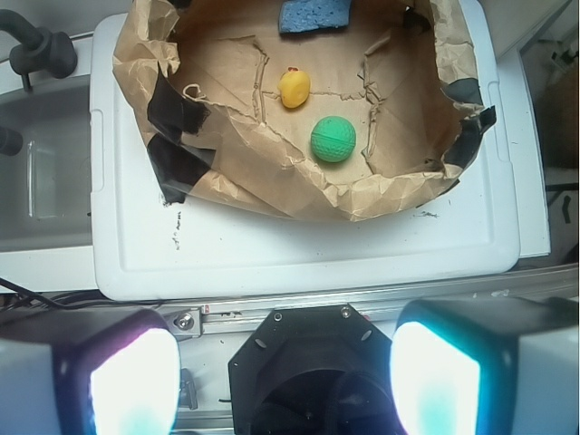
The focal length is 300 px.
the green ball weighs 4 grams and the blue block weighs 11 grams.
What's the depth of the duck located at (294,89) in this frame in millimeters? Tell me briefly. The camera is 275 mm from the duck located at (294,89).
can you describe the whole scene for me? an open brown paper bag with black tape on it sits on a white plastic surface, with a green ball, a small yellow toy and a blue sponge-like block inside. there's a grey sink with a dark tap on the left. the gripper's two glowing fingers show at the bottom of the view.
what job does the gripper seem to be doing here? probably picking items from or putting them into a paper bag
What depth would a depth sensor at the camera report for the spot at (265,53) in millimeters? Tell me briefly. I'd estimate 294 mm.
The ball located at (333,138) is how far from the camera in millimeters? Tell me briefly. Close to 262 mm.
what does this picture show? a robot gripper's view looking down at a crumpled paper bag holding a few small colourful items, next to a sink.
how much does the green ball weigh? the green ball weighs 4 grams.
